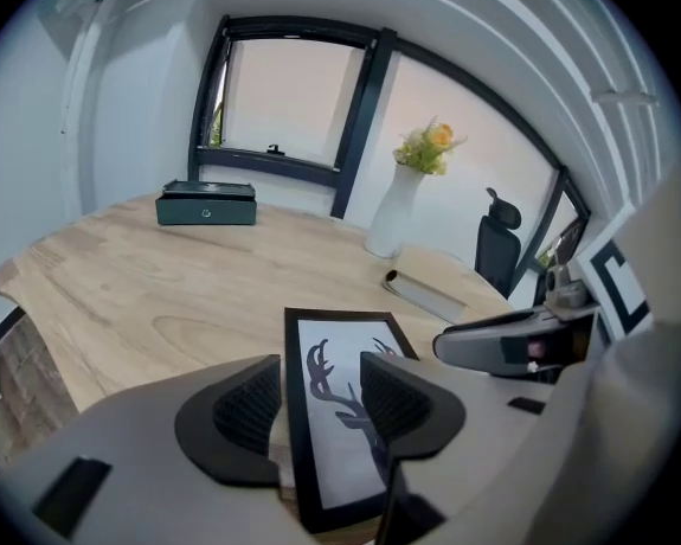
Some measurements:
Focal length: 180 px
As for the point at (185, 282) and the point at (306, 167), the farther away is the point at (306, 167).
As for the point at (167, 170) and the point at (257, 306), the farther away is the point at (167, 170).
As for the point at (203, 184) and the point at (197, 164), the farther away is the point at (197, 164).
